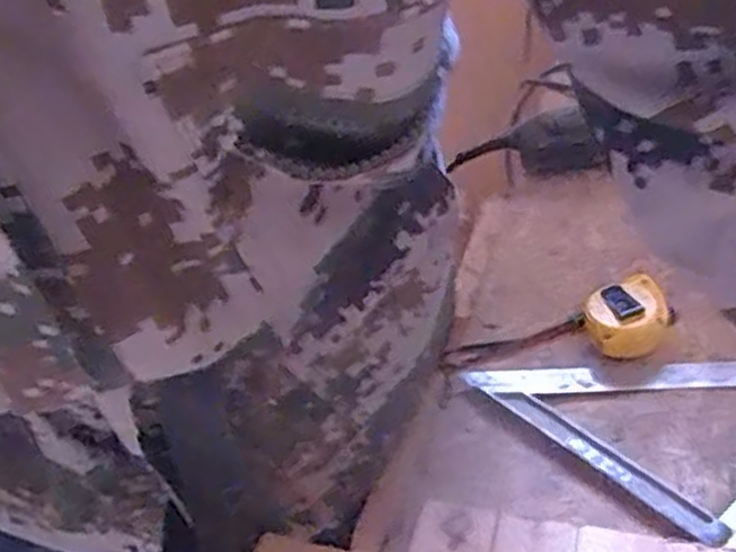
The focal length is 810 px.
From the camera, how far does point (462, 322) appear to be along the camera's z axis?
0.641 metres

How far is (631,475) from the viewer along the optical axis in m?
0.500

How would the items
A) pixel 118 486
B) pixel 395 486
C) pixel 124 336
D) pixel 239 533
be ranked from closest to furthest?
pixel 124 336, pixel 118 486, pixel 239 533, pixel 395 486

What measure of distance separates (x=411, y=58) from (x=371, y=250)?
0.790 feet

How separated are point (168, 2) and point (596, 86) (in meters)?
0.140

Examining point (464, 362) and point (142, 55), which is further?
point (464, 362)

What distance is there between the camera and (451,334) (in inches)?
24.88

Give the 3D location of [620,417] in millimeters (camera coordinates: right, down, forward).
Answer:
(169, 95, 540)

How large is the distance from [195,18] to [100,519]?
399 millimetres

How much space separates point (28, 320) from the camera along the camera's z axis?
21.3cm

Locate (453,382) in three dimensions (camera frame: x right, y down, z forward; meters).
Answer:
(0.063, 0.078, 0.596)

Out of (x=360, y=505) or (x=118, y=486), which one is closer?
(x=118, y=486)

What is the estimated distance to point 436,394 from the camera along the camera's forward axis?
59.1cm

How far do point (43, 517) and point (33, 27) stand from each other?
0.401m

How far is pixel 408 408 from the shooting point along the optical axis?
0.532 meters

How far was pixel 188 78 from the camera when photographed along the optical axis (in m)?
0.187

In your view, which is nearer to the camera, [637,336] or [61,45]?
[61,45]

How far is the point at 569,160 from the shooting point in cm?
75.0

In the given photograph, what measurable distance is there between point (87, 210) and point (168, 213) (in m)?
0.029

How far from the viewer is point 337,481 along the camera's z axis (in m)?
0.511

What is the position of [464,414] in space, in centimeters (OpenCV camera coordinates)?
(6.9, 9.8, 57.3)

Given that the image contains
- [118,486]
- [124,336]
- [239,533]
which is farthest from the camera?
[239,533]

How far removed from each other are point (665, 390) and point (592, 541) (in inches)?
7.48
